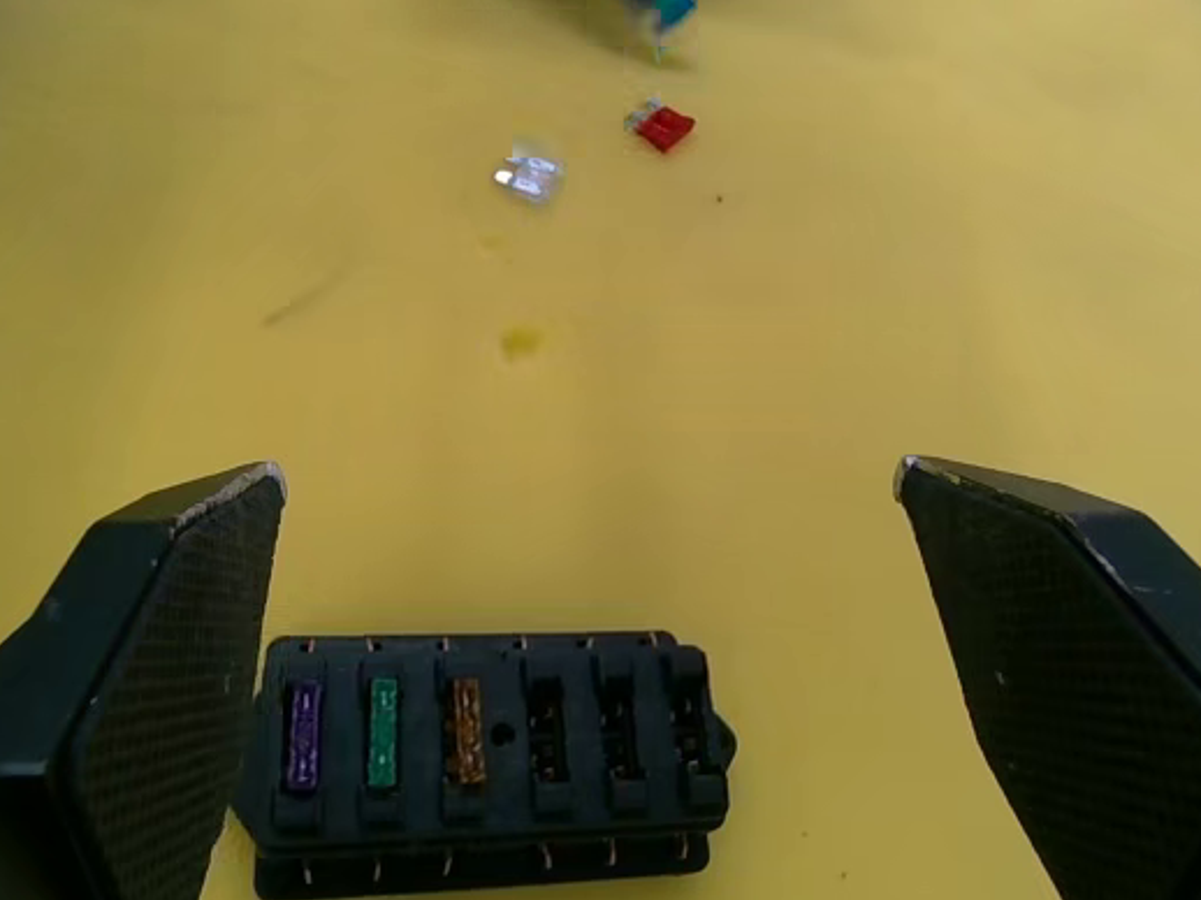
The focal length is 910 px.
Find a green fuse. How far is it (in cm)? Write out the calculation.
Location: (386, 690)
Endpoints: (380, 789), (384, 678)
Apparent span = √((384 − 380)² + (789 − 678)²) = 111 px
True span ≈ 1.9 cm
Depth = focal length × true span ÷ apparent span = 910 × 1.9 ÷ 111 = 15.6 cm
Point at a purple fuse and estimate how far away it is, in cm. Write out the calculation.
Location: (304, 752)
Endpoints: (301, 792), (305, 681)
Apparent span = √((305 − 301)² + (792 − 681)²) = 111 px
True span ≈ 1.9 cm
Depth = focal length × true span ÷ apparent span = 910 × 1.9 ÷ 111 = 15.6 cm
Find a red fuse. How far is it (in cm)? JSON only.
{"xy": [659, 126], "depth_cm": 30.0}
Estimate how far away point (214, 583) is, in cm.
8.1
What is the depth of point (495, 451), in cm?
23.0
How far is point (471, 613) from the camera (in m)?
0.21
